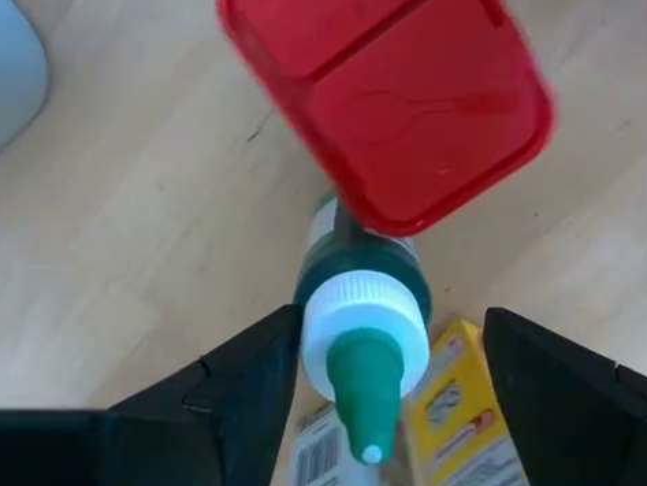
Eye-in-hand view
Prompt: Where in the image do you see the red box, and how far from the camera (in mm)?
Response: (387,107), 87 mm

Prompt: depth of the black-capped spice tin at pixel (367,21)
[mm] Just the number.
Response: Not in the image.

